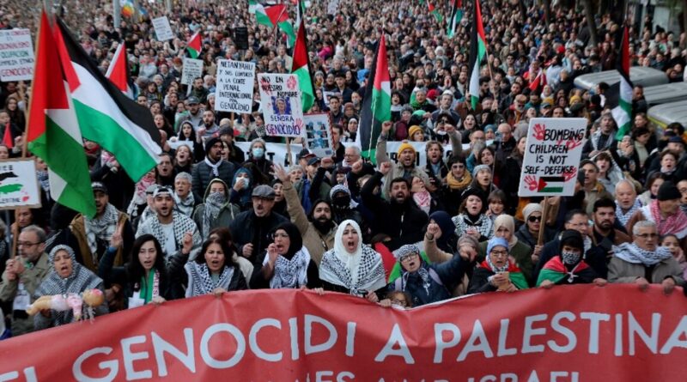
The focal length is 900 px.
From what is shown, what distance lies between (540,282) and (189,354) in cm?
234

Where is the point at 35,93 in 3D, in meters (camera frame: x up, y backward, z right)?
(0.66, -6.04, -2.06)

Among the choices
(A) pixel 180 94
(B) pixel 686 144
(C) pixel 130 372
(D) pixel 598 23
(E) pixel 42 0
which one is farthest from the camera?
(D) pixel 598 23

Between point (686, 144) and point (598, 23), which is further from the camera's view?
point (598, 23)

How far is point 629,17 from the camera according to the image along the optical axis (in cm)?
3014

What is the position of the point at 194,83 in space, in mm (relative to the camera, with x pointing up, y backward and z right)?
(1843, -15461, -2558)

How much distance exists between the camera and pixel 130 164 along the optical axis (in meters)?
6.55

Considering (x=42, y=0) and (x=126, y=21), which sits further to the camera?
(x=126, y=21)

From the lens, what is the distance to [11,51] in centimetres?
1036

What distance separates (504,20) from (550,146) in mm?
27025

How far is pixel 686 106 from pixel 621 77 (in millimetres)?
1078

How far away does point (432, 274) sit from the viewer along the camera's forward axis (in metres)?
5.93

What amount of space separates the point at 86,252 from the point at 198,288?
4.81ft

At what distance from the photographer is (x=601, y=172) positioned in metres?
8.53

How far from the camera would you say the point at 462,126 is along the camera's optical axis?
12602 mm

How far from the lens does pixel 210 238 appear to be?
19.2ft

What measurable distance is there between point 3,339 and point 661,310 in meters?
3.79

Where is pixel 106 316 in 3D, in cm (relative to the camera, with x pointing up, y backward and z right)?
(-70, -502, -132)

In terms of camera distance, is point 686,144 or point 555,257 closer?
point 555,257

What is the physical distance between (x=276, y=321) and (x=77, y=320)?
1.11 meters

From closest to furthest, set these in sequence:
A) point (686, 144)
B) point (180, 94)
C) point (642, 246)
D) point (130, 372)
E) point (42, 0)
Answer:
point (130, 372)
point (642, 246)
point (42, 0)
point (686, 144)
point (180, 94)

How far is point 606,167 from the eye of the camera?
853 centimetres

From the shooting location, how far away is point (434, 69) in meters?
19.4
